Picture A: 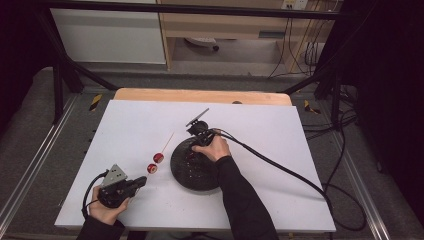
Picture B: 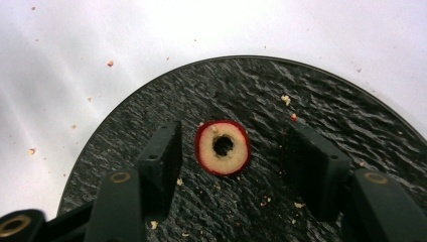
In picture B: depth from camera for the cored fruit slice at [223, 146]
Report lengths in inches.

5

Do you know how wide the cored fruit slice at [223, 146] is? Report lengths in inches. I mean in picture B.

1

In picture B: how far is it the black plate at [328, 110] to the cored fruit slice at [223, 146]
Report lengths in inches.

2

